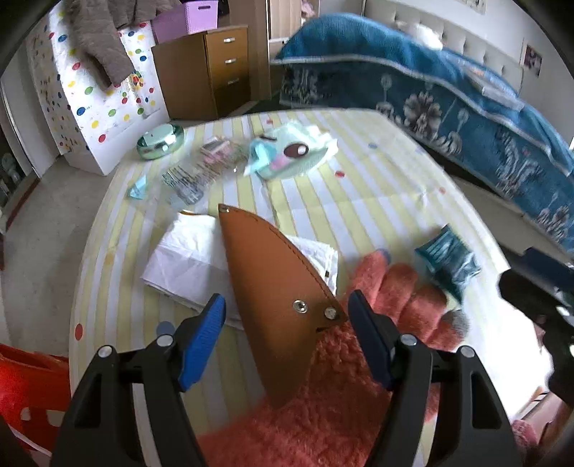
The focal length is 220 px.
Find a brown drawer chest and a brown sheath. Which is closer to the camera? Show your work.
Brown drawer chest: pixel (215, 72), depth ≈ 89.5 cm
Brown sheath: pixel (276, 287), depth ≈ 12.0 cm
Depths: 12.0 < 89.5
Closer: brown sheath
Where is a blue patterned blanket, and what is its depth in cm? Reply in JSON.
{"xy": [448, 104], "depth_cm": 29.3}
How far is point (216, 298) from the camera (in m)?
0.106
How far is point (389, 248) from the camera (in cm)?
15.7
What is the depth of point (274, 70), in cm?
113.8
